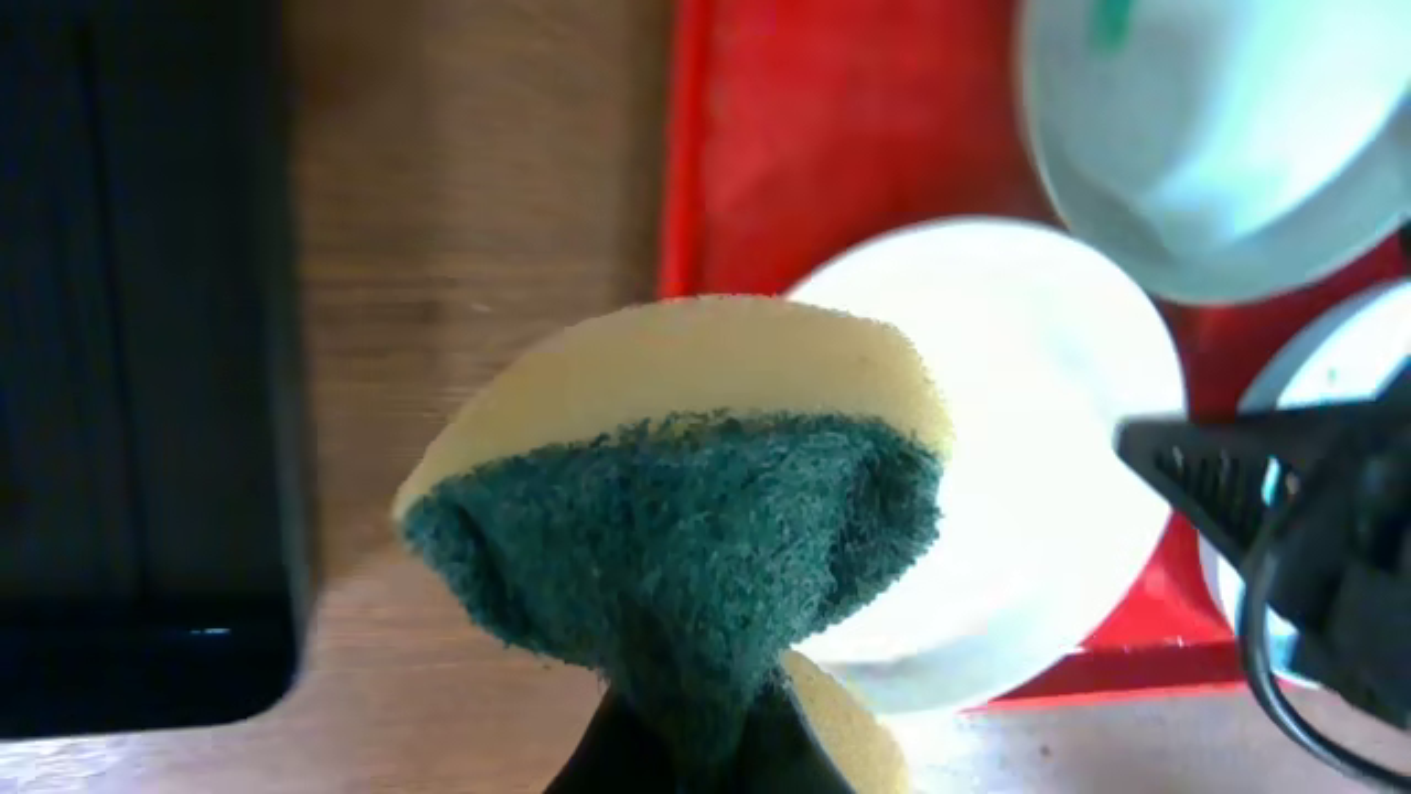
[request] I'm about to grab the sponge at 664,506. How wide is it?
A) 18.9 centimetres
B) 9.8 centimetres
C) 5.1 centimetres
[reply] C) 5.1 centimetres
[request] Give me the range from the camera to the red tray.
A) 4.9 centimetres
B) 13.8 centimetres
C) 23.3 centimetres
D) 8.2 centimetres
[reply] C) 23.3 centimetres
